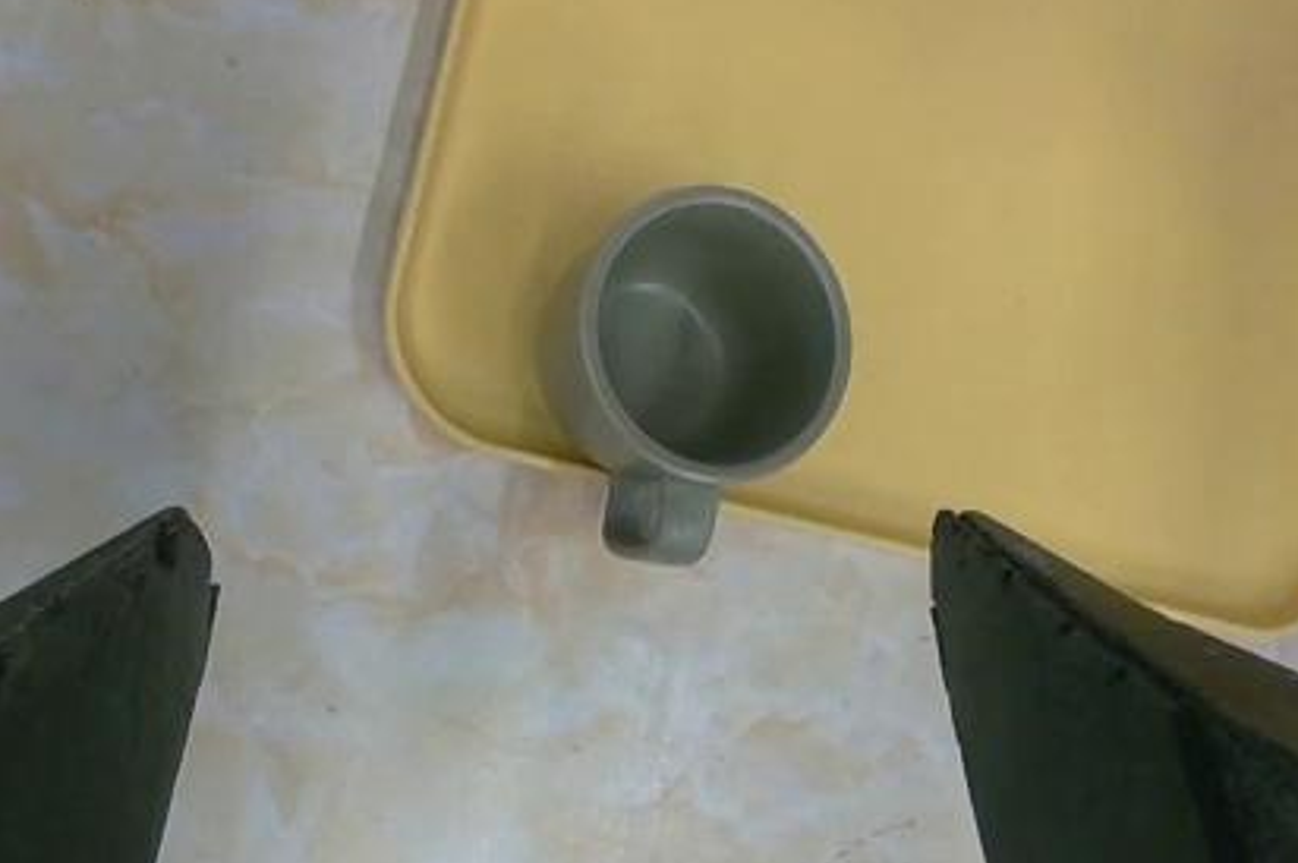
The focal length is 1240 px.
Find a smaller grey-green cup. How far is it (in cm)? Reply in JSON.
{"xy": [697, 329], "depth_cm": 32.1}
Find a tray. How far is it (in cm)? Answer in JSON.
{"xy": [1069, 114], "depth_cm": 37.4}
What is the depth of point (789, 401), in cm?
29.0
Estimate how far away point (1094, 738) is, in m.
0.10
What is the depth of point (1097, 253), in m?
0.37
